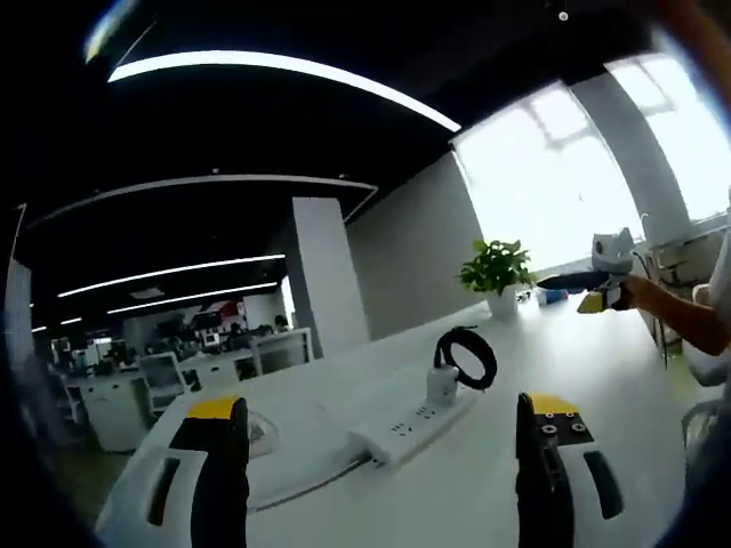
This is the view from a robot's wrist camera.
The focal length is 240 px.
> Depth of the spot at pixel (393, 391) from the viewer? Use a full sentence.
In camera coordinates, the spot at pixel (393, 391) has a depth of 0.47 m.
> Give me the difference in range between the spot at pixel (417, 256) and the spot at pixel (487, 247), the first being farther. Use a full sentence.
The camera's distance to the spot at pixel (417, 256) is greater than its distance to the spot at pixel (487, 247) by 1.99 m.
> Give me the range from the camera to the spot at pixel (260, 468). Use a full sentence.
The camera is separated from the spot at pixel (260, 468) by 0.23 m.
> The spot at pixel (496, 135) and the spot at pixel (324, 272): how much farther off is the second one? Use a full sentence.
The difference in camera distance, the spot at pixel (324, 272) minus the spot at pixel (496, 135), is 1.08 m.
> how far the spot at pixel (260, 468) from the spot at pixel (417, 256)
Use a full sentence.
Taking depth into account, the spot at pixel (260, 468) and the spot at pixel (417, 256) are 2.94 m apart.
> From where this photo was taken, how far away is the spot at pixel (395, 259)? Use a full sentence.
Looking through the camera, the spot at pixel (395, 259) is about 3.31 m away.
